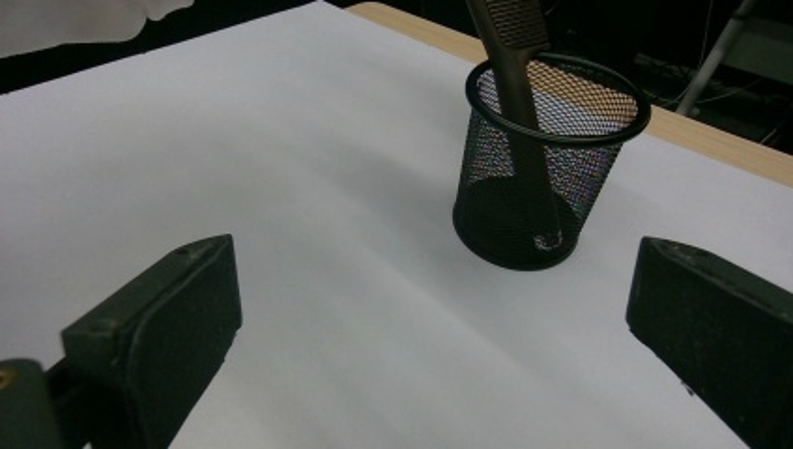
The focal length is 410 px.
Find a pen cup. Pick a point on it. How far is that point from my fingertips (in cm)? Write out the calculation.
Where the fingertips would meet: pixel (427, 247), depth ≈ 11.2 cm
Pen cup: pixel (590, 103), depth ≈ 22.8 cm
Forward = object depth - fingertip depth = 22.8 - 11.2 = 11.6 cm
Right of the fingertips ≈ 10.1 cm
Down from the fingertips ≈ -7.4 cm
Total distance = √(forward² + right² + down²) = √(11.6² + 10.1² + (-7.4)²) = 17.1 cm
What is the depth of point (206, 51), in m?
0.442
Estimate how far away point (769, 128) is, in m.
1.524
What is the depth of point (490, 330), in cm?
22.1
